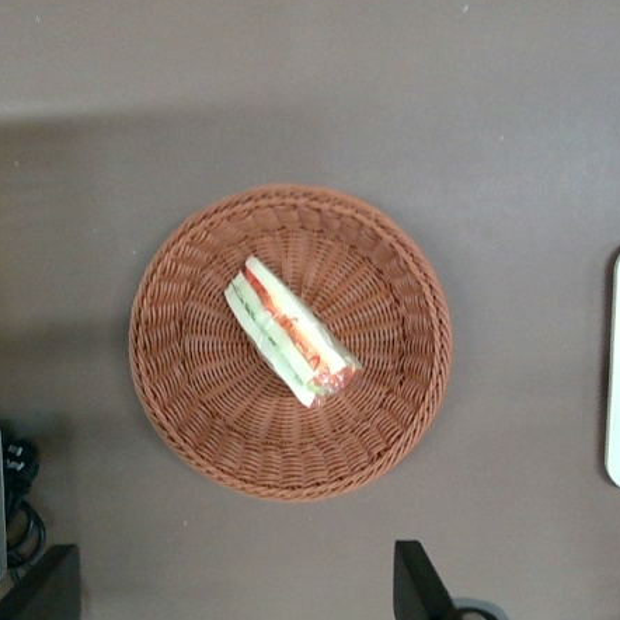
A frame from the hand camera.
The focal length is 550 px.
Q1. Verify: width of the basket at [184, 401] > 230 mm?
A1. Yes.

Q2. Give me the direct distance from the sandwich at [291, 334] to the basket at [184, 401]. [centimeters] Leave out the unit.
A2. 15.4

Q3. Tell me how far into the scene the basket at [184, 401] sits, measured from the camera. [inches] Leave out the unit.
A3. 21.2

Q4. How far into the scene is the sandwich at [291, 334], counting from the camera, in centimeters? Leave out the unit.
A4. 45.2

